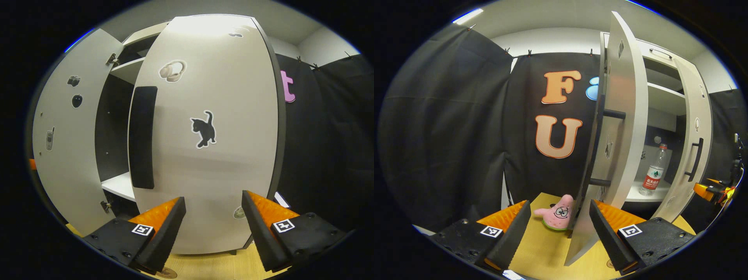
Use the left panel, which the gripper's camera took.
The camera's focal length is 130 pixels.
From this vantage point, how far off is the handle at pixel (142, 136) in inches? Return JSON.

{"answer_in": 5.9}

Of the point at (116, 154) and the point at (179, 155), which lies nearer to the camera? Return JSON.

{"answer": "point at (179, 155)"}

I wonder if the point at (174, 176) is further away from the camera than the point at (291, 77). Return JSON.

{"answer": false}

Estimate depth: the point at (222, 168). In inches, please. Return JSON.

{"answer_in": 7.2}

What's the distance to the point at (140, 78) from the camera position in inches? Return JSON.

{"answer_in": 7.8}

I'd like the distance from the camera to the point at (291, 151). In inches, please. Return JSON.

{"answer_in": 24.4}

